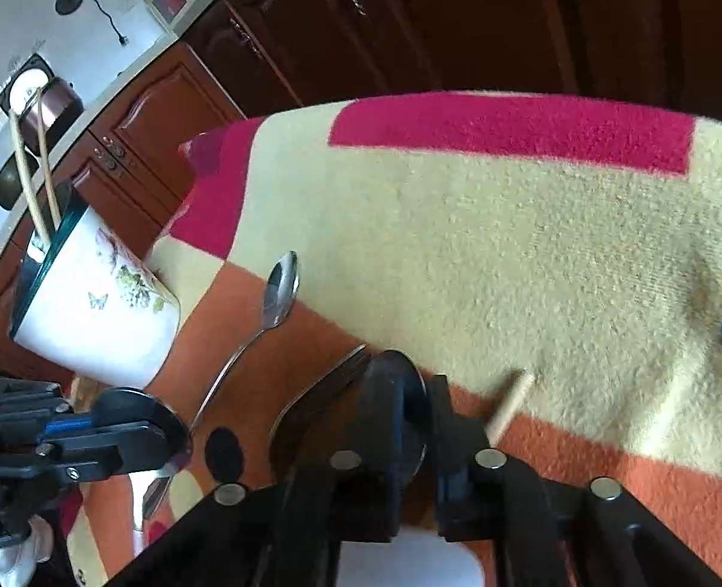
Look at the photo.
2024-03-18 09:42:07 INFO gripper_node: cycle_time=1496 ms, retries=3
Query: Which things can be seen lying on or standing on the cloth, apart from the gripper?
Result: Spoons, a floral cup and a wooden stick
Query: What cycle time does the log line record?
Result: The log line records a cycle time of 1496 ms.
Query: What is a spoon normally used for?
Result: Stirring, scooping or eating food
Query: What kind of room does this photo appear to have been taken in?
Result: It appears to be a kitchen with dark reddish-brown wooden cabinets.
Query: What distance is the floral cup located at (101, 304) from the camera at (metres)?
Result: 0.200 meters.
